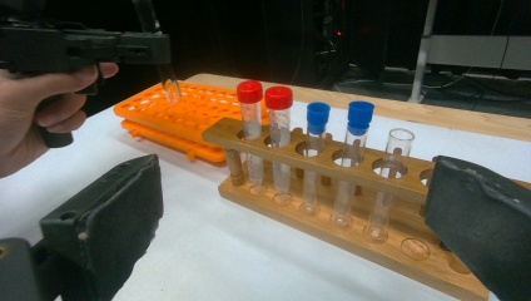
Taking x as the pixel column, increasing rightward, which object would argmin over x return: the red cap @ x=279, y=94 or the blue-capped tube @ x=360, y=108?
The red cap.
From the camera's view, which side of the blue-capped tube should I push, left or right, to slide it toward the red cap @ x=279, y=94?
Right.
